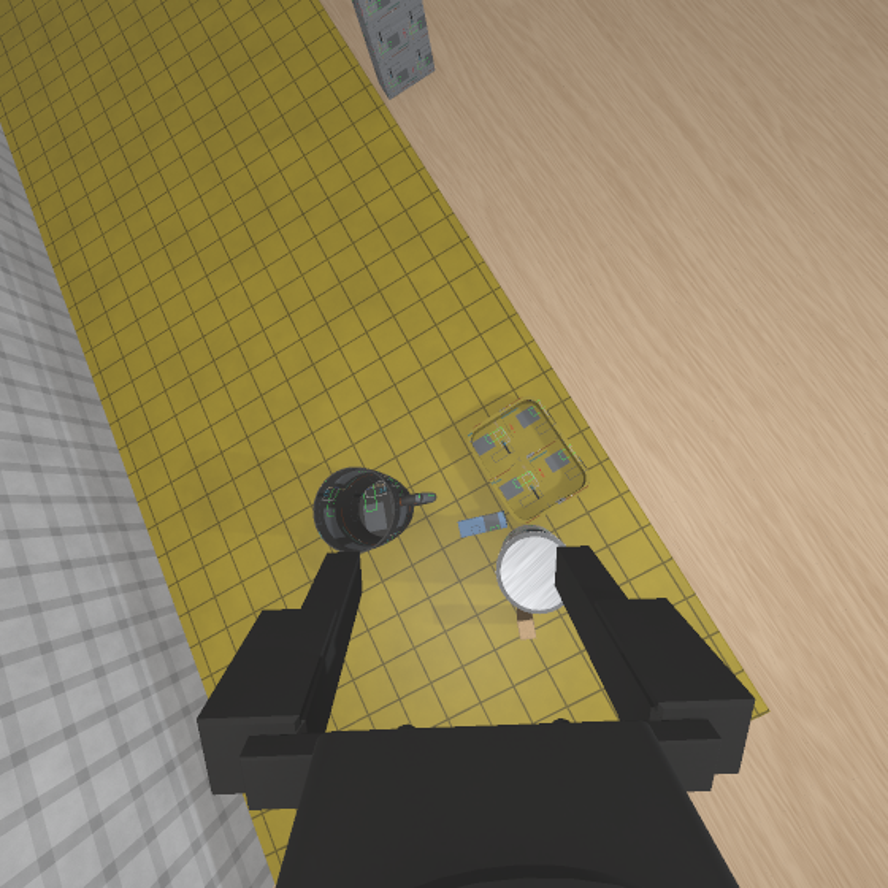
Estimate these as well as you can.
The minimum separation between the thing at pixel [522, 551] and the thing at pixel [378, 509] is 8 centimeters.
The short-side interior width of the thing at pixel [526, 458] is 9 centimeters.
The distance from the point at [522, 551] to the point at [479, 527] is 12 centimeters.
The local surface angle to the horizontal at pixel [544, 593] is 0 degrees.
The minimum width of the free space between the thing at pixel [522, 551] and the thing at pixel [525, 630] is 2 centimeters.
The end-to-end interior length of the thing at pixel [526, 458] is 11 centimeters.
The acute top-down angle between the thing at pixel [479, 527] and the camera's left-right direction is 13 degrees.
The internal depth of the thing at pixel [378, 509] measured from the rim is 10 centimeters.
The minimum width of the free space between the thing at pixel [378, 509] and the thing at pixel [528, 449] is 6 centimeters.
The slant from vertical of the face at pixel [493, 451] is 90 degrees.
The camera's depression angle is 77 degrees.
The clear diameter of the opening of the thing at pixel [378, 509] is 8 centimeters.
